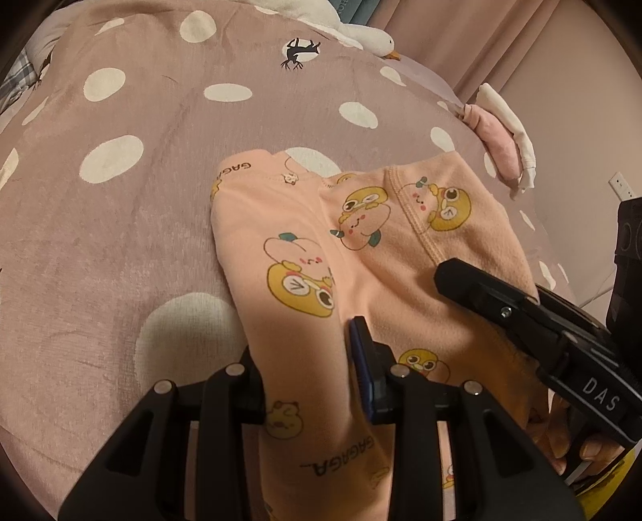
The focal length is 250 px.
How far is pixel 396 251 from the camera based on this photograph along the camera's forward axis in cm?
13.3

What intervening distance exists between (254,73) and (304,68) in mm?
90

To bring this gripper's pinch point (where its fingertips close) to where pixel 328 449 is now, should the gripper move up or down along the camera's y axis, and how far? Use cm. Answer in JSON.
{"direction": "down", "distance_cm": 2.9}

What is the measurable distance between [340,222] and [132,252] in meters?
0.132

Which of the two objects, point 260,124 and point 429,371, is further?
point 260,124

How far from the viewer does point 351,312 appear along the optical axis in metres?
0.120

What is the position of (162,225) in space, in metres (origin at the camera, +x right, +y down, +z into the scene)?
(-0.102, -0.024, 0.133)

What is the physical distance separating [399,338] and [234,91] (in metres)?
0.345

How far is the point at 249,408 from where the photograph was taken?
0.065m

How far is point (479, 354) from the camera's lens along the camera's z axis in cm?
9.8

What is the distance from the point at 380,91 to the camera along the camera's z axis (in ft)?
1.191

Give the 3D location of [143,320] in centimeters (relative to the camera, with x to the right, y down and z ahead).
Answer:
(-9.4, 3.1, 10.2)

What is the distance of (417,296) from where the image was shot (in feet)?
0.390

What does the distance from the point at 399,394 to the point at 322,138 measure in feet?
0.886

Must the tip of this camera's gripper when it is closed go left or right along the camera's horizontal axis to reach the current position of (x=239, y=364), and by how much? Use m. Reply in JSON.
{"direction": "left", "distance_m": 0.029}

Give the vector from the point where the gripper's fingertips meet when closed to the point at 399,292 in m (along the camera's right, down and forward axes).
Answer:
(0.041, -0.019, -0.004)

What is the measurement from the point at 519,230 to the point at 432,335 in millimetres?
462

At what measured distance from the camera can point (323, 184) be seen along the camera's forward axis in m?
0.167

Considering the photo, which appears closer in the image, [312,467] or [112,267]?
[312,467]

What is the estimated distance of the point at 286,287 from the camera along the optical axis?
0.307 feet

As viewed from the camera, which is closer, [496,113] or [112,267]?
[112,267]

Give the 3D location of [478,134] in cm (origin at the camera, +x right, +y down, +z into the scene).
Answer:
(38.6, -31.7, 45.6)

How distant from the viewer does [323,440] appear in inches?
2.64

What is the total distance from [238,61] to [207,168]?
0.272m

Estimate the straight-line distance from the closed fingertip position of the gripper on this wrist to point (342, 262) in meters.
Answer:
0.038

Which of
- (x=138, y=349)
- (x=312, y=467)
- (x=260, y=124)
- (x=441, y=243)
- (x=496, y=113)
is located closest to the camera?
(x=312, y=467)

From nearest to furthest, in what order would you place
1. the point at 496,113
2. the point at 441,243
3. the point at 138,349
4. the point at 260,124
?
1. the point at 138,349
2. the point at 441,243
3. the point at 260,124
4. the point at 496,113
